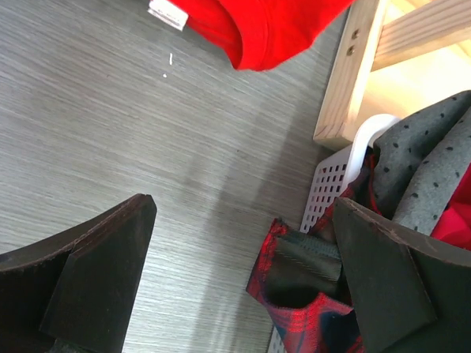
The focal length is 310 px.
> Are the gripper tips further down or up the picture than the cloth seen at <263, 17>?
down
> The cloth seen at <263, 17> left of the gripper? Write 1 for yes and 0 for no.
0
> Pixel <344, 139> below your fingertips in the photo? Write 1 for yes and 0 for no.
0
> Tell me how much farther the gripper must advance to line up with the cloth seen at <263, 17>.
5.5 inches
